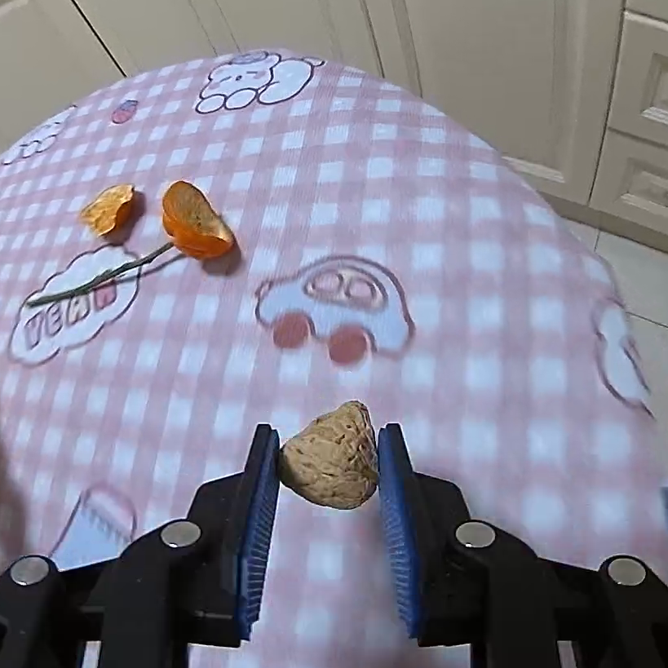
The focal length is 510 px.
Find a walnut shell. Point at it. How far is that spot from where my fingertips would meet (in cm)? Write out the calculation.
Where the fingertips would meet: pixel (332, 453), depth ≈ 12.9 cm
Walnut shell: pixel (327, 461), depth ≈ 11.0 cm
Forward = object depth − fingertip depth = 11.0 − 12.9 = -1.9 cm
Right of the fingertips ≈ -0.1 cm
Down from the fingertips ≈ -0.3 cm
Total distance = √(forward² + right² + down²) = √((-1.9)² + (-0.1)² + (-0.3)²) = 1.9 cm
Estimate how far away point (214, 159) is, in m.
0.262
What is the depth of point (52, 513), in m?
0.196
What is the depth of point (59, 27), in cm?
97.5
